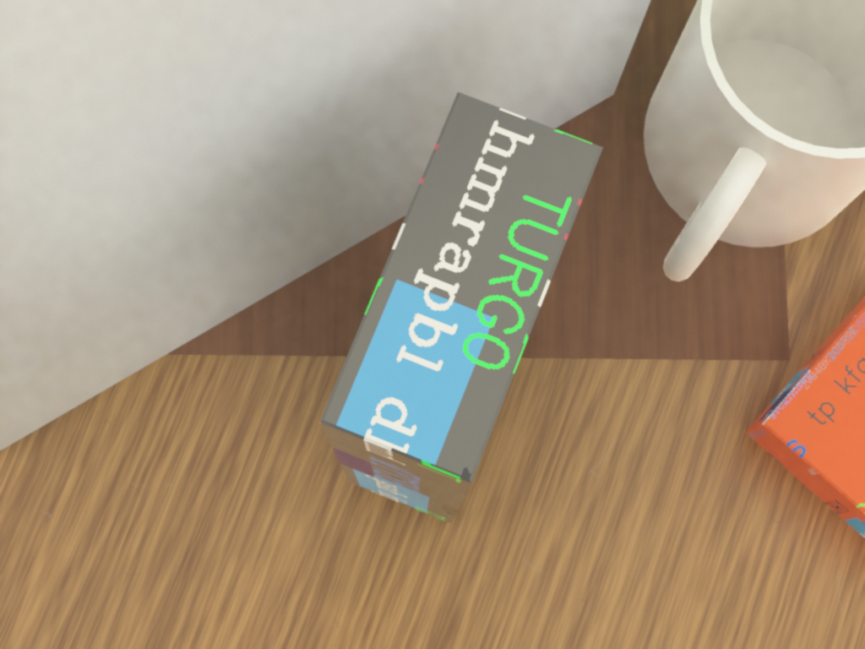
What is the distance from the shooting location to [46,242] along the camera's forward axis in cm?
34.7

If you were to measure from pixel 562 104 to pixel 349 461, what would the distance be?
166 mm

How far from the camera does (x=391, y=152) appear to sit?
44.0cm

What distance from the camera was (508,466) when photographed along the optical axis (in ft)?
1.649

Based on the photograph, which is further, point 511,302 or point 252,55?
point 511,302

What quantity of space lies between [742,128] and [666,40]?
0.121 meters

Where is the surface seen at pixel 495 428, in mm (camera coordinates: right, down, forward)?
(23, 37, 505)

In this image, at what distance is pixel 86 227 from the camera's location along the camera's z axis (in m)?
0.354

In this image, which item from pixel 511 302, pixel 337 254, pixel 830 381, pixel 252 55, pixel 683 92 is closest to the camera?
pixel 252 55

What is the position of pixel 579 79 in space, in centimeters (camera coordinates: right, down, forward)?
(5.1, -8.5, 48.5)

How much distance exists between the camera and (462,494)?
370mm

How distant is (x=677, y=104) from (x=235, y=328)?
17.7cm

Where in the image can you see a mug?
(784, 88)

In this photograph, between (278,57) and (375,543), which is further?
(375,543)

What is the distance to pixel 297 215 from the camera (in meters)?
0.445

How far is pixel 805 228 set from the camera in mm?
500

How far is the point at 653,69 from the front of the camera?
53.3 centimetres

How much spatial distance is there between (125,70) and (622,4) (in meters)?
0.198
